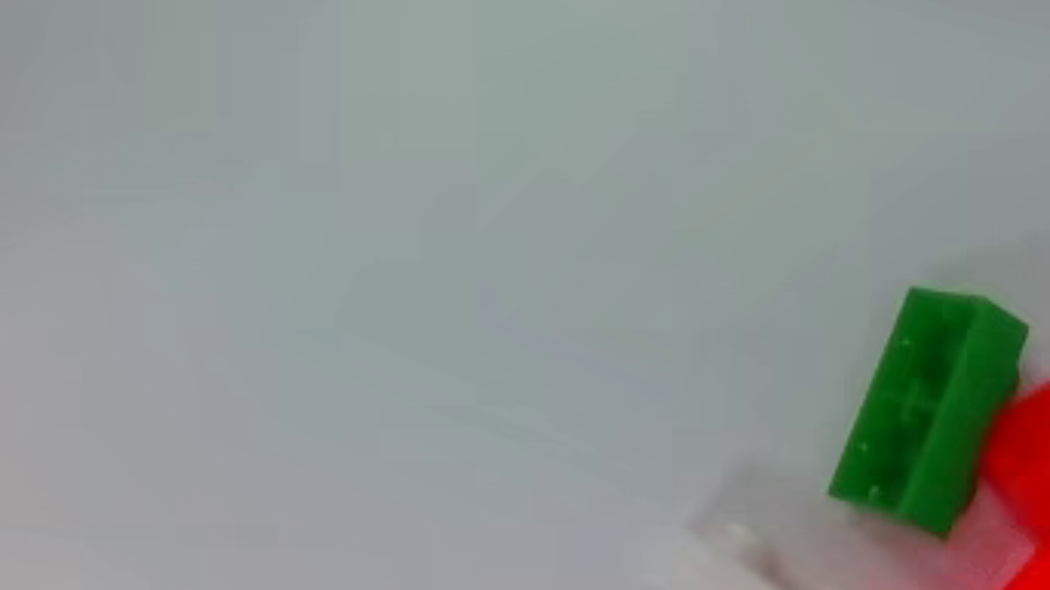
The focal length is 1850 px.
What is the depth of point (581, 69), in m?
0.282
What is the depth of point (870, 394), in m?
0.258
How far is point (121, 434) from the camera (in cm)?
27.4
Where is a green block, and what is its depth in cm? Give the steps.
Location: (950, 361)
Endpoints: (891, 513), (976, 299)
Size in the image = √((976 - 891)² + (513 - 299)²) = 230 px
True size ≈ 3.1 cm
Depth = focal length · true size / size in the image = 1850 · 3.1 / 230 = 24.9 cm
